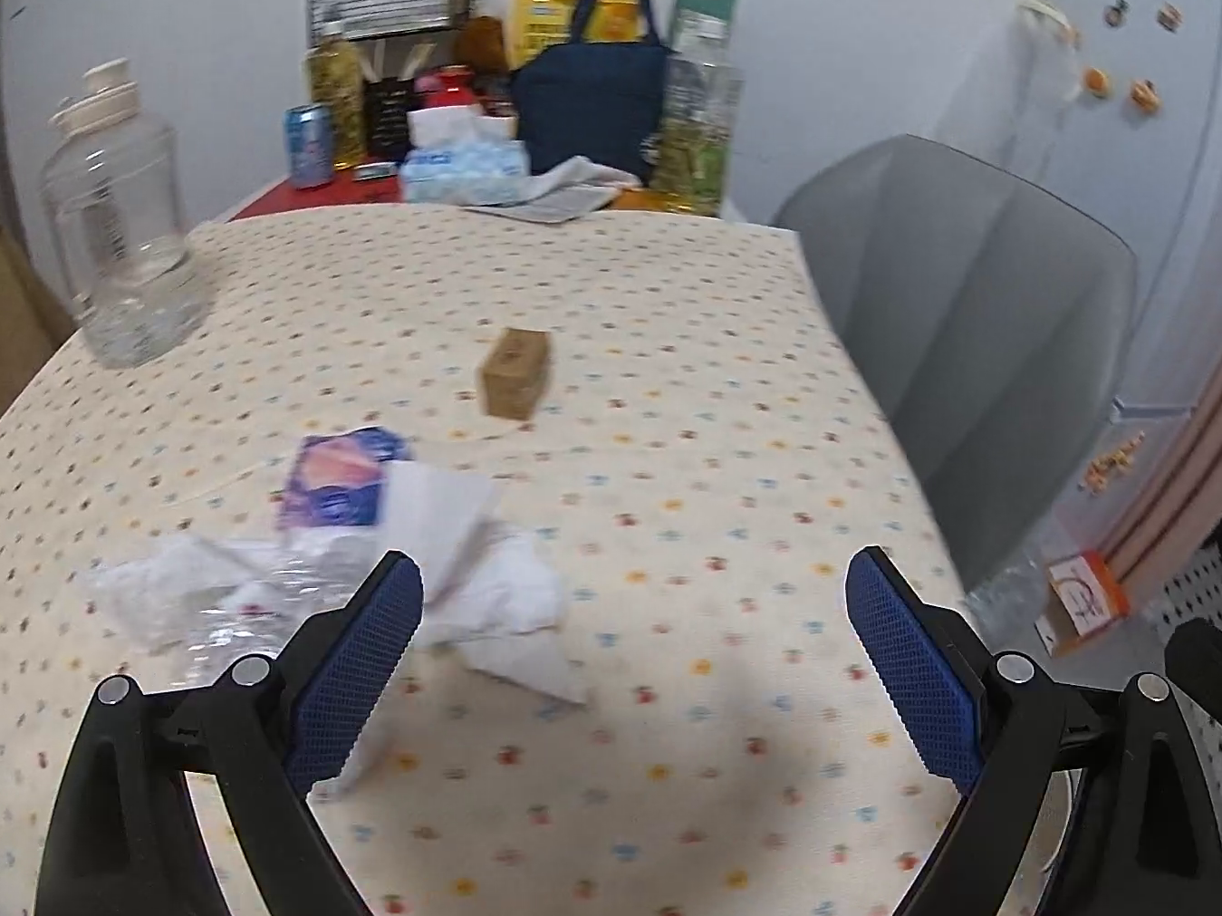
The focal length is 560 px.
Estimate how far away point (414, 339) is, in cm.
35.6
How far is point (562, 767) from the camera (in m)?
0.164
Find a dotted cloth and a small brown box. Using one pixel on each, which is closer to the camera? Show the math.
Dotted cloth: at (729, 821), depth ~ 15.2 cm
Small brown box: at (518, 367), depth ~ 29.5 cm
Depths: 15.2 < 29.5
Closer: dotted cloth
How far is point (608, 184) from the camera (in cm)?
65.6
